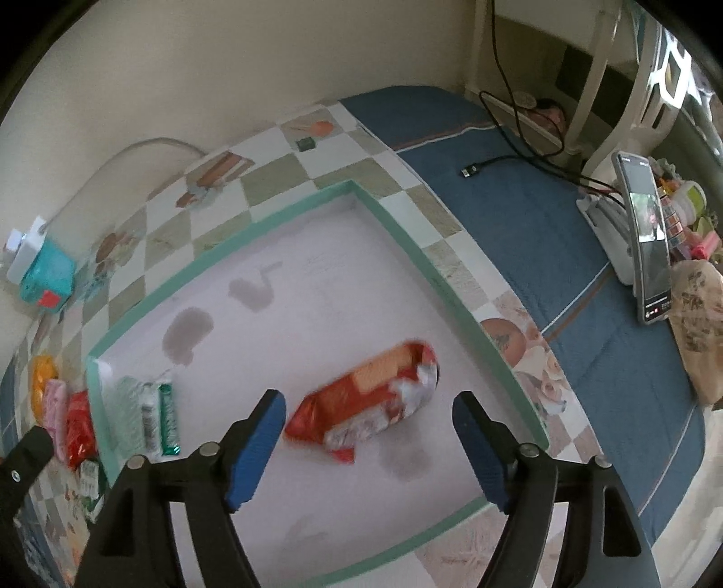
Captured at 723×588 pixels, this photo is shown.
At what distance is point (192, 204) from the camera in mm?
248

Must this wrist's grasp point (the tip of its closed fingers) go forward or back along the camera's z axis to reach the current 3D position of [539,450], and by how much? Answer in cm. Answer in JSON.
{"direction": "back", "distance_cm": 6.5}

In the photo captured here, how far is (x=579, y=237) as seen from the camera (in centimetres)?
20.6

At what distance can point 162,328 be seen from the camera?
19.0 centimetres

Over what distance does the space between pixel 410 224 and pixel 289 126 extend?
0.215 meters

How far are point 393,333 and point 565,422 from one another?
0.143m

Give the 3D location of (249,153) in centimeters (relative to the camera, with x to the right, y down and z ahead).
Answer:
(-13.9, -19.6, 26.5)

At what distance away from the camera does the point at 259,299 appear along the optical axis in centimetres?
19.5

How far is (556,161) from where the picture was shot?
246 millimetres

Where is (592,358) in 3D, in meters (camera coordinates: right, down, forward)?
(0.178, 0.031, 0.164)

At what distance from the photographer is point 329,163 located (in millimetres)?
250

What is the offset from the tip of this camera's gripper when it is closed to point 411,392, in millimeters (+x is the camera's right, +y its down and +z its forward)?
(21, 0, 3)

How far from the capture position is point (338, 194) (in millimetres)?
202

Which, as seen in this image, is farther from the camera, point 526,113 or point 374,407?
point 526,113

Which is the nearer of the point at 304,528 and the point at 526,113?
the point at 304,528

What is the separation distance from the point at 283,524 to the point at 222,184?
32.4 centimetres

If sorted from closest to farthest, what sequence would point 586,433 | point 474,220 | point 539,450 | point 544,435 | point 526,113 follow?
point 539,450 < point 544,435 < point 586,433 < point 474,220 < point 526,113

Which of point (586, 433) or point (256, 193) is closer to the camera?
point (586, 433)

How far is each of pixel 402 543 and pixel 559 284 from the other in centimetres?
22.2

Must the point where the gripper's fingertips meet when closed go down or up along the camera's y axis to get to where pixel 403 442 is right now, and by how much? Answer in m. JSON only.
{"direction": "down", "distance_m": 0.038}

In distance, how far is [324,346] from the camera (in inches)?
7.04

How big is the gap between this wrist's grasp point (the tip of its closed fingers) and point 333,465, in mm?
61

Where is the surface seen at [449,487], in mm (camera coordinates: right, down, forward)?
(51, 103, 142)

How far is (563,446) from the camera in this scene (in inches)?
5.67

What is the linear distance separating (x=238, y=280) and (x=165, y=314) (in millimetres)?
76

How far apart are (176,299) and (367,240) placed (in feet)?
0.541

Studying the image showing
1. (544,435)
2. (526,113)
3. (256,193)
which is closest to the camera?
(544,435)
